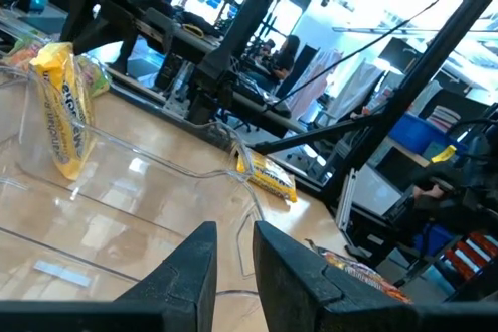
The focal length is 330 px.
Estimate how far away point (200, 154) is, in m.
0.647
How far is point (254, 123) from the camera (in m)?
1.120
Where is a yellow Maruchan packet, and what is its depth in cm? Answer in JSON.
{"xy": [54, 61], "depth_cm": 31.3}
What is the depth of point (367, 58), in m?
4.901
